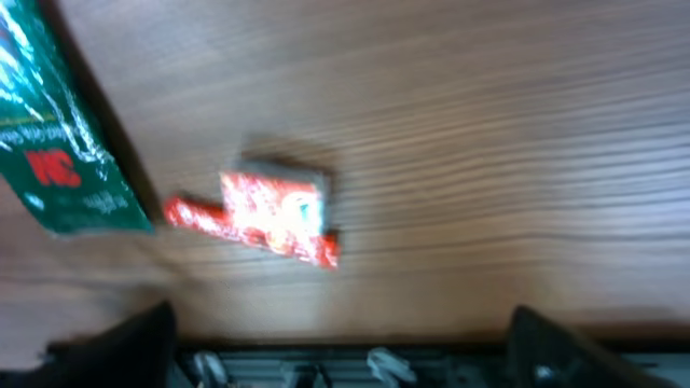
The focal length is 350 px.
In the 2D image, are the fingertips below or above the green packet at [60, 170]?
below
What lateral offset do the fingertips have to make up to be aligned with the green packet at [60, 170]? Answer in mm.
236 mm left
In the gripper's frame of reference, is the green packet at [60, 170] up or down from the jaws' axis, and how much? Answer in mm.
32 mm down
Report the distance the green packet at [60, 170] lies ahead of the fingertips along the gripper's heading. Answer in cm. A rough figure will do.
about 20 cm
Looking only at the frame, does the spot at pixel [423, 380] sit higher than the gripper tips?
no
